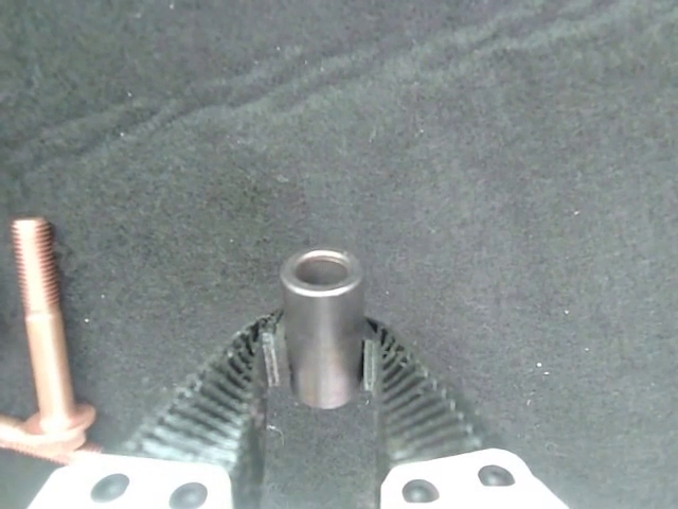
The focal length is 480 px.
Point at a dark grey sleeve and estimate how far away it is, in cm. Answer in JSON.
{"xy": [320, 308], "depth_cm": 10.4}
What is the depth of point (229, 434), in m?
0.09
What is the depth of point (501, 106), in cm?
13.2
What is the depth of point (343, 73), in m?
0.13
